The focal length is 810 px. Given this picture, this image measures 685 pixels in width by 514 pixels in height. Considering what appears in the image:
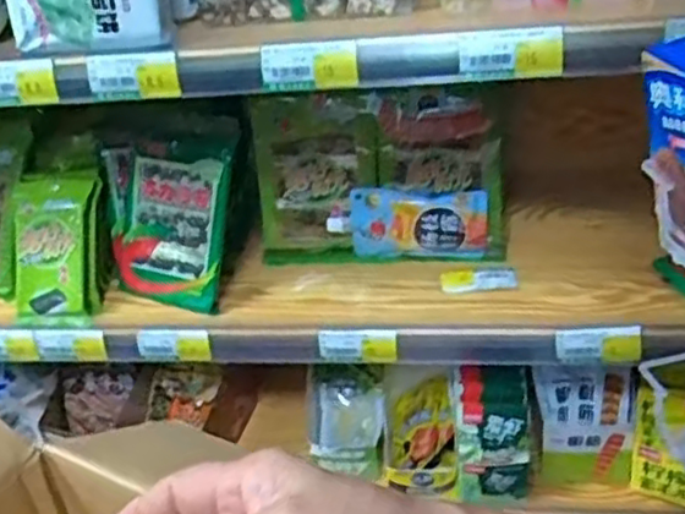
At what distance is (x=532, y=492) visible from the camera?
95.3 centimetres

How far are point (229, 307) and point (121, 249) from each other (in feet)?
0.476

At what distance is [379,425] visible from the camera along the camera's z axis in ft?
3.336

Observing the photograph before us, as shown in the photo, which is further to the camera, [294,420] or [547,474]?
[294,420]

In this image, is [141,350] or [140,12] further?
[141,350]

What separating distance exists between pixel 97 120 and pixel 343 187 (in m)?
0.286

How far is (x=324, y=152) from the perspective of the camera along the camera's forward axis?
873mm

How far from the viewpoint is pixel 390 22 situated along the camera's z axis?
2.278ft

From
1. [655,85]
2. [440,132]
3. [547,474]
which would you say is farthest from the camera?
[547,474]

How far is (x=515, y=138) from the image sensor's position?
0.958m

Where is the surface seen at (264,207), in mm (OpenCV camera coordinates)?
(-87, -56, 912)

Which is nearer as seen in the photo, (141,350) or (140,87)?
(140,87)

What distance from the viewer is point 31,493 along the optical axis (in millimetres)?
442

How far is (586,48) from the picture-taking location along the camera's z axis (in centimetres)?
62.1

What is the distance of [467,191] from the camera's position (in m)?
0.874

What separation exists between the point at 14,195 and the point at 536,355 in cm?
59.1

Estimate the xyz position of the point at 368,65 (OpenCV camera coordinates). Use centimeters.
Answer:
(2.1, -15.5, 65.6)

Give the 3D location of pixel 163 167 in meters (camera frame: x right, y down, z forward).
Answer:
(-0.192, -0.096, 0.871)

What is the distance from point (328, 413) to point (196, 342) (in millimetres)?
247

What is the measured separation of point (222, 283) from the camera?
900 millimetres

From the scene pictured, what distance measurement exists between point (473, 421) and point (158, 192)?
42.8cm

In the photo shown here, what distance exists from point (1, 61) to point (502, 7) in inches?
16.71

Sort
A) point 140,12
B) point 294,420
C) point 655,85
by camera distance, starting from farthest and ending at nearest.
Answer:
point 294,420
point 140,12
point 655,85
